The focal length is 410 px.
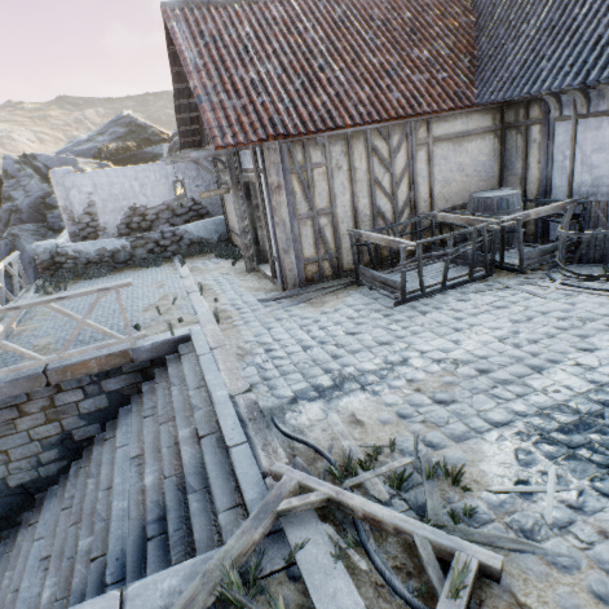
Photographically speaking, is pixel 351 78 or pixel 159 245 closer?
pixel 351 78

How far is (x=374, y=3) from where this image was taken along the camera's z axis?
9614mm

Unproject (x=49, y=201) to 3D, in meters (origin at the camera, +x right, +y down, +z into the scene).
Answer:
(-12.51, -5.09, 19.09)

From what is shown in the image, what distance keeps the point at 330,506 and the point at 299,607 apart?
74cm

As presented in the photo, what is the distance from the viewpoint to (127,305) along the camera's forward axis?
8991 millimetres

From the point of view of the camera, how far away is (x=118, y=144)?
25370 millimetres

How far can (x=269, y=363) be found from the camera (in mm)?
5765

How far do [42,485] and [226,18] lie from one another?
32.5 feet

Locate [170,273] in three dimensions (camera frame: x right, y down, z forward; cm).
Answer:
(-374, -88, 1113)

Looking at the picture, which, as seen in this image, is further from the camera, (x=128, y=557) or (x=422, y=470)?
(x=128, y=557)

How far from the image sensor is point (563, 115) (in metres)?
7.83

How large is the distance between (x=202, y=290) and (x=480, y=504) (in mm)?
6696

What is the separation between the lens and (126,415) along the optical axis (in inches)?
272

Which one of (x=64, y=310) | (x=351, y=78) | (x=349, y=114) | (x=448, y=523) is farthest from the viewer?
(x=351, y=78)

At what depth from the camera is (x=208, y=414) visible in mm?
5112

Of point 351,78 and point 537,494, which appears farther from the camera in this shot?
point 351,78

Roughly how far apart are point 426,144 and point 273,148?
3.23 m

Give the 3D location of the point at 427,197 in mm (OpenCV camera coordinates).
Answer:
(2530, -2266, 8792)

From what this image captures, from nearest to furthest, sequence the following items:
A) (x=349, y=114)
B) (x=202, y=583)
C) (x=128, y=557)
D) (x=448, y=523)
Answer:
1. (x=202, y=583)
2. (x=448, y=523)
3. (x=128, y=557)
4. (x=349, y=114)

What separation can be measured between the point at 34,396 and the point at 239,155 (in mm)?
6262

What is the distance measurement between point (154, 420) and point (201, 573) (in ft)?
11.8

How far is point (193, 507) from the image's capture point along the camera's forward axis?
4044mm

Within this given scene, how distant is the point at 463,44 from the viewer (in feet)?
30.5
